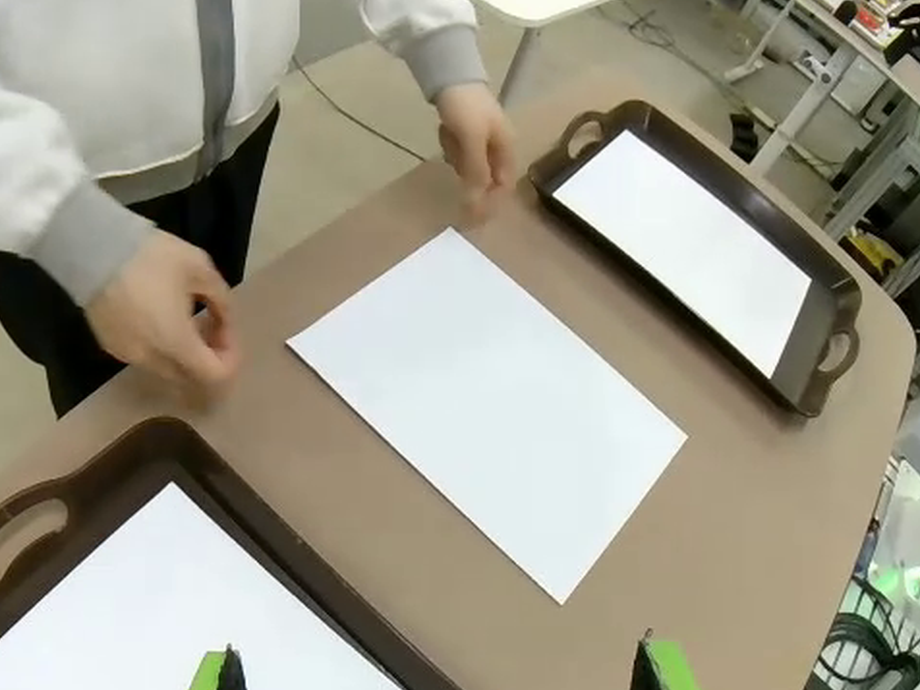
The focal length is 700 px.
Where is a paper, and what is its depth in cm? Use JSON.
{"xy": [515, 420], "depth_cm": 56.7}
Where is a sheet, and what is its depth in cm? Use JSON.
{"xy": [631, 194], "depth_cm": 72.7}
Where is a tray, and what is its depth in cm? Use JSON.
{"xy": [824, 333], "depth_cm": 72.1}
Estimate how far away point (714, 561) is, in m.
0.56
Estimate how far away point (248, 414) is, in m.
0.51
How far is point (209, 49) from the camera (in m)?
0.48
